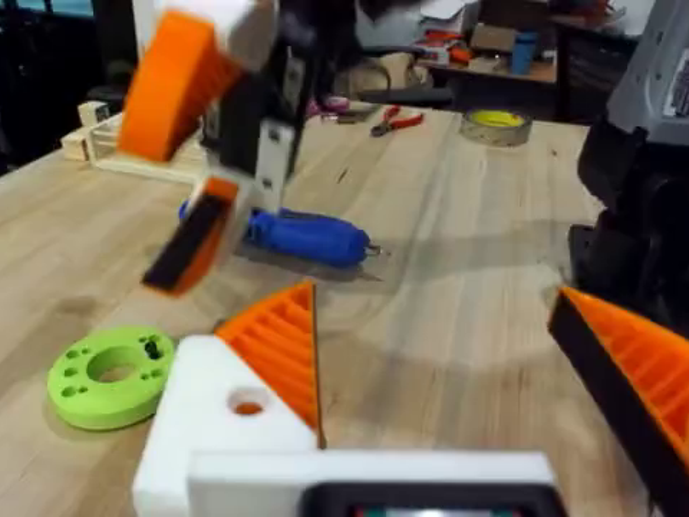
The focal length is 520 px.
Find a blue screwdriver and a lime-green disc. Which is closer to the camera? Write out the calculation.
Blue screwdriver: pixel (296, 234), depth ≈ 49.8 cm
Lime-green disc: pixel (114, 376), depth ≈ 38.3 cm
Depths: 38.3 < 49.8
Closer: lime-green disc
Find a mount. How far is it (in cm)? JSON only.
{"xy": [79, 391], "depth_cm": 35.1}
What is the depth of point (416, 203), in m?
0.629
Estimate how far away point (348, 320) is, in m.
0.444
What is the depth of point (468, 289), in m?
0.483
